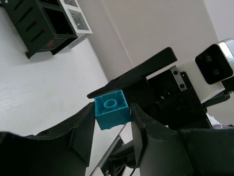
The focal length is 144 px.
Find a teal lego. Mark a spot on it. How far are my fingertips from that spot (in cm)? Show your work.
Where the fingertips would meet: at (112, 105), depth ≈ 14.9 cm
Teal lego: at (111, 114), depth ≈ 13.2 cm
Forward = object depth - fingertip depth = 13.2 - 14.9 = -1.7 cm
Right of the fingertips ≈ 0.0 cm
Down from the fingertips ≈ 0.6 cm
Straight-line distance = sqrt(forward^2 + right^2 + down^2) = sqrt((-1.7)^2 + 0.0^2 + 0.6^2) = 1.8 cm
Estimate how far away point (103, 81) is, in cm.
75.1
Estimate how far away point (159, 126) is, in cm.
7.9
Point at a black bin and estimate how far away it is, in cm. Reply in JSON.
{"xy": [43, 26], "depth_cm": 37.6}
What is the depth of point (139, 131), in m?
0.075
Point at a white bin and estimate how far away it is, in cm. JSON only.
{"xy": [78, 18], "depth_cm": 54.5}
